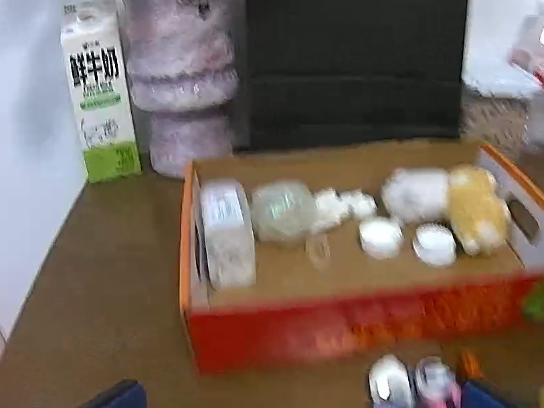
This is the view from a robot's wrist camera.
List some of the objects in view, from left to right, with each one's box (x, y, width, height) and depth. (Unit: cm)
1. white round container: [359, 217, 44, 42], 47.5 cm
2. white round container: [413, 224, 43, 43], 46.4 cm
3. yellow plush toy: [448, 165, 63, 91], 45.4 cm

